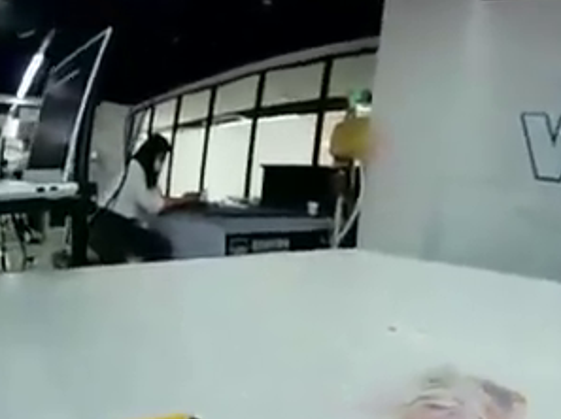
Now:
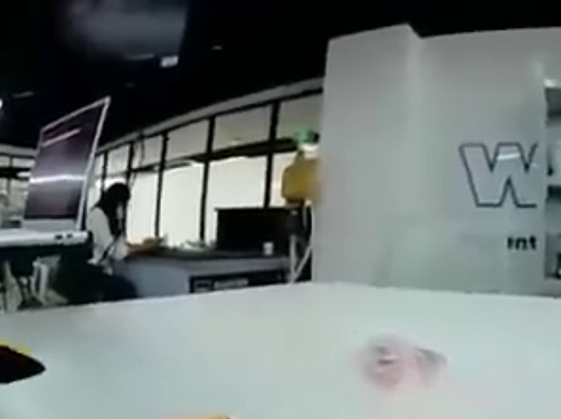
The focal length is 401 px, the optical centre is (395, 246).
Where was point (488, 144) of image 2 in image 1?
[551, 114]
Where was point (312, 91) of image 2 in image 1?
[368, 50]
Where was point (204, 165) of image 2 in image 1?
[253, 121]
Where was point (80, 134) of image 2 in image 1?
[80, 75]
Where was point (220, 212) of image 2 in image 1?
[266, 168]
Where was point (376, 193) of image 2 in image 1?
[430, 157]
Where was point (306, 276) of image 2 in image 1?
[351, 240]
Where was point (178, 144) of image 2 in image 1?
[227, 99]
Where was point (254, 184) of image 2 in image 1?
[303, 141]
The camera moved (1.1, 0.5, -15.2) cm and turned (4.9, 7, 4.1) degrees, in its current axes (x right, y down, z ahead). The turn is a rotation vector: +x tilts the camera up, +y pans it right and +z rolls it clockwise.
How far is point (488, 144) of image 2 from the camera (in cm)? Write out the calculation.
Same point in image 1: (551, 114)
Lens distortion: too large to triangulate
Estimated depth ≈ 274.7 cm
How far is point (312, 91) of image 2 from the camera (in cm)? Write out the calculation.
Same point in image 1: (368, 50)
Lens distortion: too large to triangulate
Estimated depth ≈ 390.4 cm
